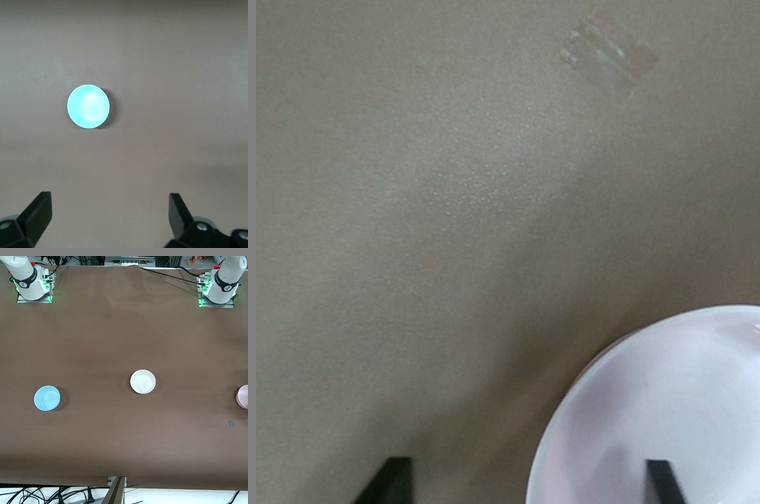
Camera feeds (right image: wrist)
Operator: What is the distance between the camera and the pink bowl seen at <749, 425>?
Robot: approx. 20.4 cm
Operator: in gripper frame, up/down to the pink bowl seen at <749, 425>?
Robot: up: 0.3 cm
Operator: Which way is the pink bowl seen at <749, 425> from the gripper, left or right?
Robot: right
